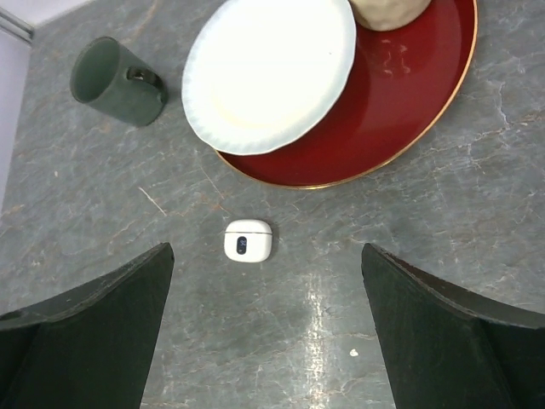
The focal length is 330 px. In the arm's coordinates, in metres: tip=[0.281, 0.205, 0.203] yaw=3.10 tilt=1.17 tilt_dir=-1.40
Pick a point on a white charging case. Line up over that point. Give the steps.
White charging case: at (249, 238)
Going straight down, the gripper lands at: (358, 271)
Gap right in the picture: about -0.103 m
Gap up in the picture: about 0.036 m
Picture right, in the arm's axes = (cos(yaw), sin(yaw)) = (cos(3.10), sin(3.10)) = (-0.999, 0.042)
Picture up, in the arm's axes = (-sin(yaw), cos(yaw)) = (-0.042, -0.999)
Move = gap right * picture right + gap up * picture up = -0.103 * (-0.999, 0.042) + 0.036 * (-0.042, -0.999) = (0.101, -0.040) m
New position = tip + move = (0.281, 0.205) + (0.101, -0.040) = (0.382, 0.165) m
Length of the move = sqrt(0.101^2 + (-0.040)^2) = 0.109 m
Lined up to begin with (within 0.02 m)? 0.109 >= 0.02, so no
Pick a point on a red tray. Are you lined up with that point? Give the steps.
Red tray: at (410, 68)
Going straight down, the gripper lands at: (358, 271)
Gap right in the picture: about 0.067 m
Gap up in the picture: about 0.193 m
Picture right, in the arm's axes = (cos(yaw), sin(yaw)) = (cos(3.10), sin(3.10)) = (-0.999, 0.042)
Picture up, in the arm's axes = (-sin(yaw), cos(yaw)) = (-0.042, -0.999)
Move = gap right * picture right + gap up * picture up = 0.067 * (-0.999, 0.042) + 0.193 * (-0.042, -0.999) = (-0.075, -0.190) m
New position = tip + move = (0.281, 0.205) + (-0.075, -0.190) = (0.206, 0.015) m
Length of the move = sqrt((-0.075)^2 + (-0.190)^2) = 0.204 m
Lined up (within 0.02 m)? 0.204 >= 0.02, so no
